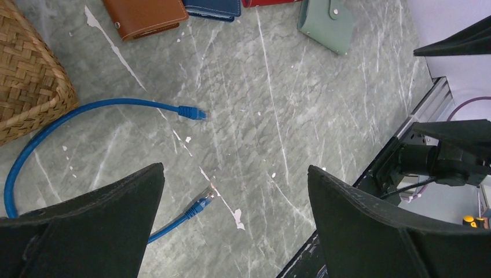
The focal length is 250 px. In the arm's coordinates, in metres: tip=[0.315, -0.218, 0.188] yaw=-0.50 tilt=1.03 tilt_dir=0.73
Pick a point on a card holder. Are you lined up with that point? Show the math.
Card holder: at (142, 19)
Spot straight below the gripper: (168, 160)
Error right in the image ≈ -0.040 m
Error up in the image ≈ 0.152 m
Image right, in the arm's axes = (cos(yaw), sin(yaw)) = (cos(-0.50), sin(-0.50)) = (0.878, -0.479)
Image up, in the arm's axes = (-sin(yaw), cos(yaw)) = (0.479, 0.878)
Move = error right · image right + error up · image up = -0.040 · (0.878, -0.479) + 0.152 · (0.479, 0.878) = (0.038, 0.153) m
New position = tip + move = (0.315, -0.218) + (0.038, 0.153) = (0.353, -0.065) m
Length of the move = √(0.038² + 0.153²) = 0.158 m
Lined up (within 0.02 m)? 0.158 ≥ 0.02, so no
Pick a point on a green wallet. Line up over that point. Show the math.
Green wallet: at (326, 20)
Spot straight below the gripper: (168, 160)
Error right in the image ≈ 0.236 m
Error up in the image ≈ 0.228 m
Image right, in the arm's axes = (cos(yaw), sin(yaw)) = (cos(-0.50), sin(-0.50)) = (0.878, -0.479)
Image up, in the arm's axes = (-sin(yaw), cos(yaw)) = (0.479, 0.878)
Move = error right · image right + error up · image up = 0.236 · (0.878, -0.479) + 0.228 · (0.479, 0.878) = (0.316, 0.087) m
New position = tip + move = (0.315, -0.218) + (0.316, 0.087) = (0.631, -0.131) m
Length of the move = √(0.316² + 0.087²) = 0.328 m
Lined up before moving (within 0.02 m)? 0.328 ≥ 0.02, so no
